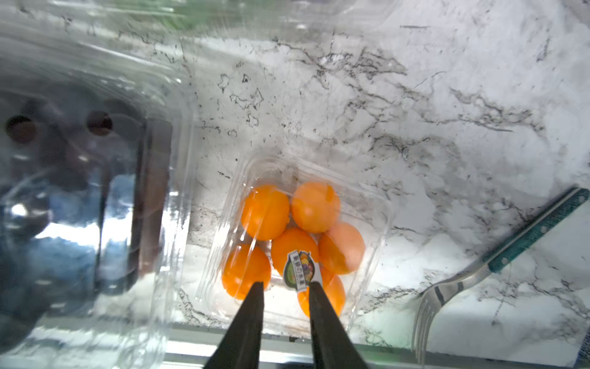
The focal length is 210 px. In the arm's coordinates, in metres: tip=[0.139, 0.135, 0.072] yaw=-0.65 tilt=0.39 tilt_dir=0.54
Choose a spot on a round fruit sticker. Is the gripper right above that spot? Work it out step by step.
Round fruit sticker: pixel (302, 269)
Where the gripper would land: (279, 255)
Error right in the image ≈ 0.014 m
Error up in the image ≈ -0.008 m
Image right, in the arm's axes = (cos(yaw), sin(yaw)) = (cos(-0.65), sin(-0.65)) = (0.796, -0.605)
Image up, in the arm's axes = (-sin(yaw), cos(yaw)) = (0.605, 0.796)
Move = error right × image right + error up × image up = 0.014 × (0.796, -0.605) + (-0.008) × (0.605, 0.796) = (0.006, -0.015) m
Goal = tip + move = (0.139, 0.135) + (0.006, -0.015) = (0.145, 0.120) m
Distance to move = √(0.006² + (-0.015)²) = 0.016 m
Lined up (within 0.02 m)? 0.016 < 0.02, so yes
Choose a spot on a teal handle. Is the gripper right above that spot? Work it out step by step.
Teal handle: pixel (502, 259)
Where the gripper would land: (279, 255)
Error right in the image ≈ 0.206 m
Error up in the image ≈ -0.026 m
Image right, in the arm's axes = (cos(yaw), sin(yaw)) = (cos(-0.65), sin(-0.65)) = (0.796, -0.605)
Image up, in the arm's axes = (-sin(yaw), cos(yaw)) = (0.605, 0.796)
Move = error right × image right + error up × image up = 0.206 × (0.796, -0.605) + (-0.026) × (0.605, 0.796) = (0.148, -0.145) m
Goal = tip + move = (0.139, 0.135) + (0.148, -0.145) = (0.287, -0.010) m
Distance to move = √(0.148² + (-0.145)²) = 0.207 m
Lined up (within 0.02 m)? 0.207 ≥ 0.02, so no
